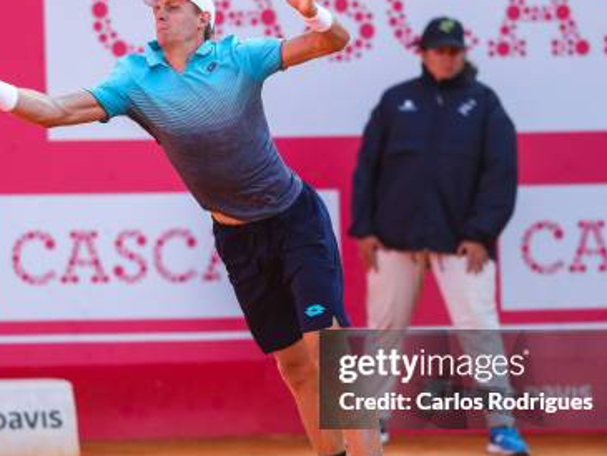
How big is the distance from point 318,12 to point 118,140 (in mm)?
8984

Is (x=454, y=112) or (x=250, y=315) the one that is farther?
(x=454, y=112)

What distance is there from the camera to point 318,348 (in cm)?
1315

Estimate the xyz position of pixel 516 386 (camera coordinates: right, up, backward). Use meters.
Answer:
(1.22, -0.91, -22.19)

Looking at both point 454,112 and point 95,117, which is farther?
point 454,112

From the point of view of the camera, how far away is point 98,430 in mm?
22502

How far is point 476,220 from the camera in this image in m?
20.7

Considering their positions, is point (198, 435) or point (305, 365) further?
point (198, 435)

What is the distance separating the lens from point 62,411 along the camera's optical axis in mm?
20891

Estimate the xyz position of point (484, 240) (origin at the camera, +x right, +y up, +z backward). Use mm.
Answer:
(974, -67, -20742)

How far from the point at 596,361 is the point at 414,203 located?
2229mm

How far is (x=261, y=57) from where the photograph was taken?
516 inches

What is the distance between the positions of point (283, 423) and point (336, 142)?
1902 mm

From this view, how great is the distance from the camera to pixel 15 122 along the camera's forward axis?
2126 centimetres

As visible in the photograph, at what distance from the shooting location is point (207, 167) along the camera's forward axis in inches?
516

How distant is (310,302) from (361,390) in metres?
0.98

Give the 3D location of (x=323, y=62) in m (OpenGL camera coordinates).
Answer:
(0.11, 0.94, -21.84)

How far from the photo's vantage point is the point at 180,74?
43.1ft

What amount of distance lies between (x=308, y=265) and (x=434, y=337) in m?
9.01

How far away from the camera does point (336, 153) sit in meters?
21.8

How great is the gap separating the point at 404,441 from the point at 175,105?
9712 mm
